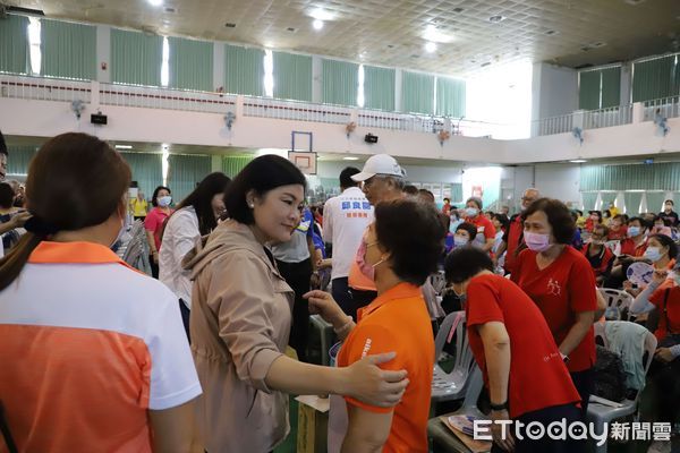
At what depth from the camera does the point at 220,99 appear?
490 inches

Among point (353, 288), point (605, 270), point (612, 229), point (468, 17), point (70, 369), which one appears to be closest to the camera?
point (70, 369)

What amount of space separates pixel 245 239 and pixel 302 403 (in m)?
1.53

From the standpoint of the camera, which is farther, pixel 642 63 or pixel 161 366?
pixel 642 63

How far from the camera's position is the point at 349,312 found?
321 cm

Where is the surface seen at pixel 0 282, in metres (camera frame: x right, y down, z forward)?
(-0.55, 0.09, 0.78)

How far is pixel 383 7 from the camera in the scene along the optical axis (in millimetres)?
12047

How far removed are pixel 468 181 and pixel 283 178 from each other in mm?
17371

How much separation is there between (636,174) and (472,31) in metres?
6.49

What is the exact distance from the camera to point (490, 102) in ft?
61.1

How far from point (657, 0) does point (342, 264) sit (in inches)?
486

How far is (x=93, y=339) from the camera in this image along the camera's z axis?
77 cm

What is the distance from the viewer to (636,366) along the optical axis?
2.76 meters

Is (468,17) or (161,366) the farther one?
(468,17)

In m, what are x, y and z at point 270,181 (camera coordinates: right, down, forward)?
(-0.19, -0.12, 1.31)

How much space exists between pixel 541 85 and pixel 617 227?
10573 millimetres

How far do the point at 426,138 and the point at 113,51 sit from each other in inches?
367

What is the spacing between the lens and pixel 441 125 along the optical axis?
15.1m

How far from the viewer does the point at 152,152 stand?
1373cm

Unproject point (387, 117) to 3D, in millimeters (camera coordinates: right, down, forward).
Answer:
(1362, -3168, 14000)

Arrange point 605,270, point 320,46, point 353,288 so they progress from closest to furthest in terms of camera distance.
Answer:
1. point 353,288
2. point 605,270
3. point 320,46

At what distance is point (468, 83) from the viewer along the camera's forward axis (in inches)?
733

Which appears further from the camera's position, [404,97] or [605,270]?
[404,97]
